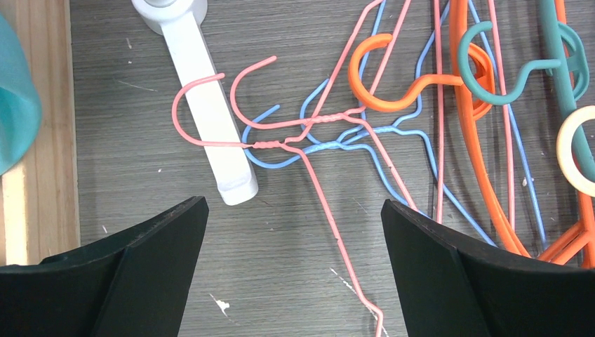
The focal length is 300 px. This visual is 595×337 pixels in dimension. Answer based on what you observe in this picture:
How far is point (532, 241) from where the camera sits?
25.3cm

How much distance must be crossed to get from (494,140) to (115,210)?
1.096ft

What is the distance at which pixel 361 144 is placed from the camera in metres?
0.250

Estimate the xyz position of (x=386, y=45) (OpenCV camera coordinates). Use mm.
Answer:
(79, -109, 265)

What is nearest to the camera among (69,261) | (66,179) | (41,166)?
(69,261)

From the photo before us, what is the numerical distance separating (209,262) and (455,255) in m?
0.221

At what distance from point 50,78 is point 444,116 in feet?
1.082

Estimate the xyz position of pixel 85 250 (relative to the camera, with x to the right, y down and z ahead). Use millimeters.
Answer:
(-59, 22, 83)

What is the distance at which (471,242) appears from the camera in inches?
3.54

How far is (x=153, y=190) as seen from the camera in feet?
0.861

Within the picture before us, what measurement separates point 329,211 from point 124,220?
177 millimetres

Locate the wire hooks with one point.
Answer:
(267, 145)

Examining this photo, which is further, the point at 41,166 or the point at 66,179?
the point at 66,179

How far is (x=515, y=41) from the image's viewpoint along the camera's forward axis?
0.865 feet

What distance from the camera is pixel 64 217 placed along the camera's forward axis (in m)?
0.245

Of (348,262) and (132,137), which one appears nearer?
(348,262)

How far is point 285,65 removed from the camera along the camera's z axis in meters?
0.266

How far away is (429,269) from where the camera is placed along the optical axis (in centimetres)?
9.5

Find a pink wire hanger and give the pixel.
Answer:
(330, 217)
